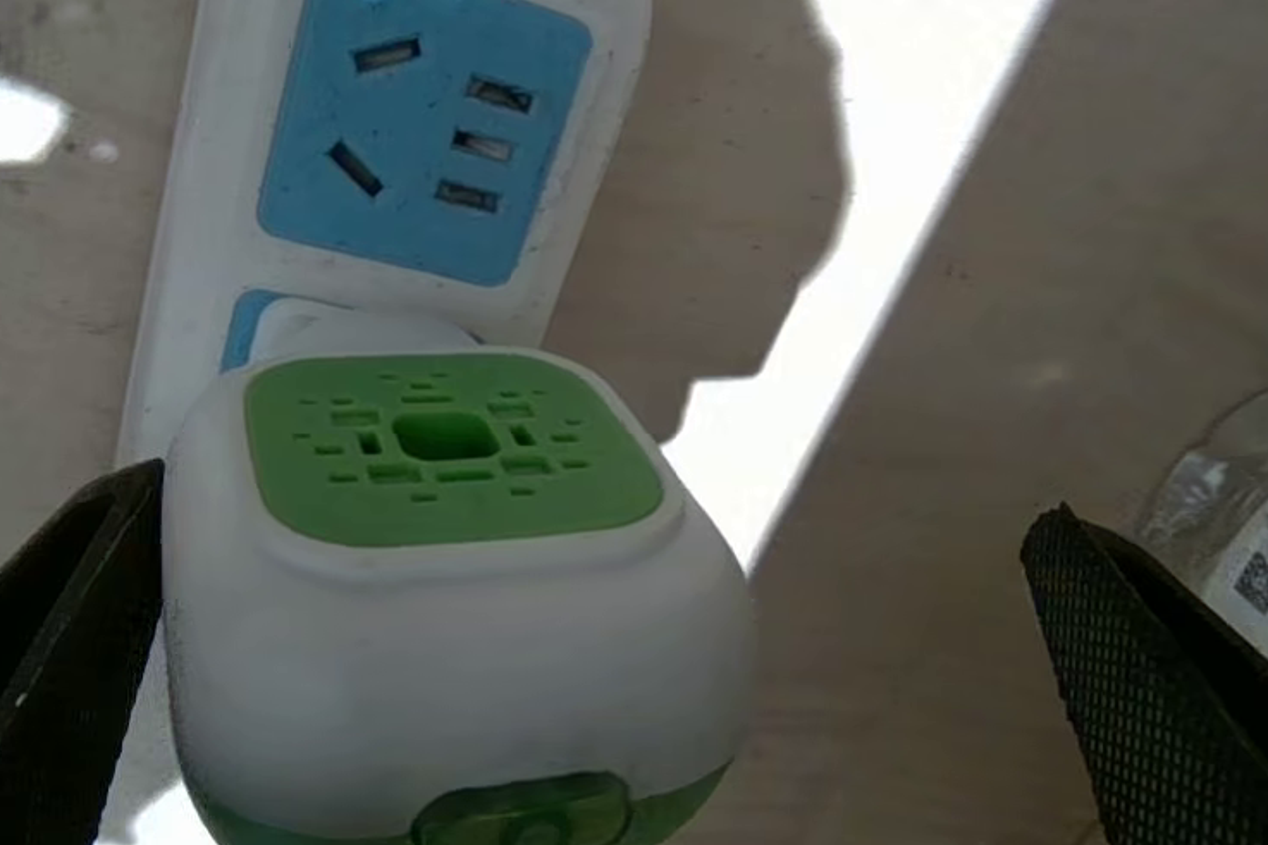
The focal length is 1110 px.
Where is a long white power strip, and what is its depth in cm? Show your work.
Position in the image: (219, 248)
Edge pixels: (171, 162), (579, 236)
Apparent size = sqrt((579 - 171)^2 + (236 - 162)^2) = 415 px
Physical size ≈ 5.9 cm
Depth = focal length * physical size / apparent size = 1110 * 5.9 / 415 = 15.8 cm
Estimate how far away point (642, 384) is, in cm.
19.9
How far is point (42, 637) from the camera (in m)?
0.09
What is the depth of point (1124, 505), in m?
0.25
